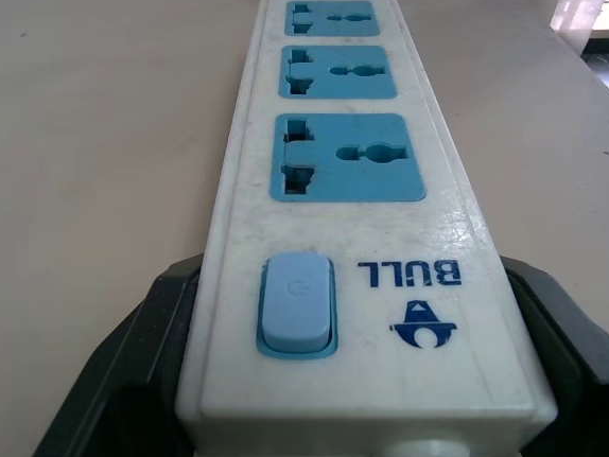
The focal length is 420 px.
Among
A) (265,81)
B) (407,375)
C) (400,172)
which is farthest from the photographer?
(265,81)

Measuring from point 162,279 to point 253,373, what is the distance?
27 millimetres

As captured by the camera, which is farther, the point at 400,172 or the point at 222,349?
the point at 400,172

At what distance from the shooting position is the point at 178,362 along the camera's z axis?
0.209 feet

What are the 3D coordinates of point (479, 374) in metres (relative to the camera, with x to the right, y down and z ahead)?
(0.026, 0.022, 0.061)

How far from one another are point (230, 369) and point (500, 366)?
0.132 feet

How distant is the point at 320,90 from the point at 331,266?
0.061 metres

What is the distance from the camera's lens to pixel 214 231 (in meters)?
0.081

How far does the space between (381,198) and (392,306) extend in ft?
0.084

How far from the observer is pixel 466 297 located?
2.74 inches

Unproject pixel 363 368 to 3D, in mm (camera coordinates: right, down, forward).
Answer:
(9, 21, 62)

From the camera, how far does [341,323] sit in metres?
0.067

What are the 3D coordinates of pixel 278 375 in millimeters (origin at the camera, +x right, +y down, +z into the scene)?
(-4, 22, 61)

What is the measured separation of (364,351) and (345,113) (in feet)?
0.216

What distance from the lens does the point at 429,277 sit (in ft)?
0.238

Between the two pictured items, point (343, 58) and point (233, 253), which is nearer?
point (233, 253)

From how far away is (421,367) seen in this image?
0.062 metres

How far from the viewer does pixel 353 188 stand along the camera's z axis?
8.8 centimetres

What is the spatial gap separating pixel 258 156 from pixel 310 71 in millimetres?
42

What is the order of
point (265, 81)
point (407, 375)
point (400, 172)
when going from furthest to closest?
point (265, 81) → point (400, 172) → point (407, 375)

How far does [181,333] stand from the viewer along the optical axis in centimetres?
6.7

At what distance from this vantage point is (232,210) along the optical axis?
0.084 meters

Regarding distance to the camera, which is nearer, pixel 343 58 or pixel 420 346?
pixel 420 346
